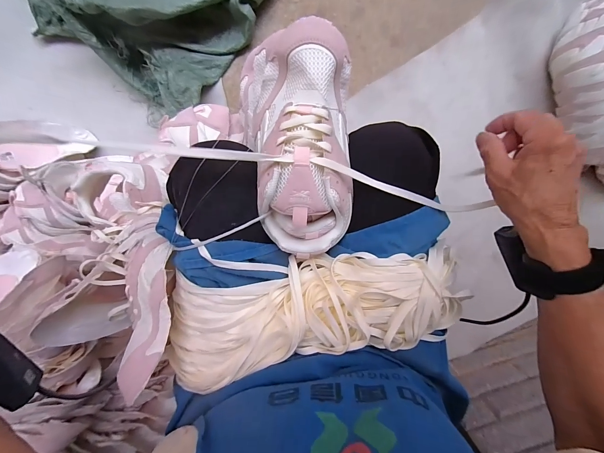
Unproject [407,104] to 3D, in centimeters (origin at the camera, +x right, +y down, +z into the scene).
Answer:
(27.0, -31.3, 71.1)

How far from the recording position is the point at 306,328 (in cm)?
32.1

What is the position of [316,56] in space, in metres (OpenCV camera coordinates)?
(0.014, -0.166, 0.270)

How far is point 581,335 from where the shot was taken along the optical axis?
0.23 meters

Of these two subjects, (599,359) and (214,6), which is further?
(214,6)

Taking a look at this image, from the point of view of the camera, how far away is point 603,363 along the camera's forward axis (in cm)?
22.4

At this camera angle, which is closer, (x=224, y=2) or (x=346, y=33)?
(x=224, y=2)

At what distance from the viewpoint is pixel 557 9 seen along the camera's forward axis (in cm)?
69.0

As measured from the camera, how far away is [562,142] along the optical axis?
0.757ft

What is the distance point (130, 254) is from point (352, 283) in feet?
0.97

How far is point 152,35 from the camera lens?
0.64 metres

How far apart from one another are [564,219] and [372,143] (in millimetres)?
204

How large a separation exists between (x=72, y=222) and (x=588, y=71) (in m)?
1.17

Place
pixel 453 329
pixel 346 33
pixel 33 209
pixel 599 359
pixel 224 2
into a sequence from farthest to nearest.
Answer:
pixel 453 329 > pixel 346 33 > pixel 224 2 > pixel 33 209 > pixel 599 359

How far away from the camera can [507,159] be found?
26.2 centimetres

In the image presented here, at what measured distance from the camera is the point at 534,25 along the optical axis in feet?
2.27

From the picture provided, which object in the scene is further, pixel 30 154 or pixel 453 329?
pixel 453 329

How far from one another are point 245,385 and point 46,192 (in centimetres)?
59.8

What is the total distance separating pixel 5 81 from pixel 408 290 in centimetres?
106.7

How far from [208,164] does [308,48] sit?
154mm

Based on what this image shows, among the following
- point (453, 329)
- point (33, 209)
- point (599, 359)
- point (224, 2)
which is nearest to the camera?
point (599, 359)

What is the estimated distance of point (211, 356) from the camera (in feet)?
1.08

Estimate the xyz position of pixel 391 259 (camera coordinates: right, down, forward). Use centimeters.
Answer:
(10.0, 3.7, 31.2)
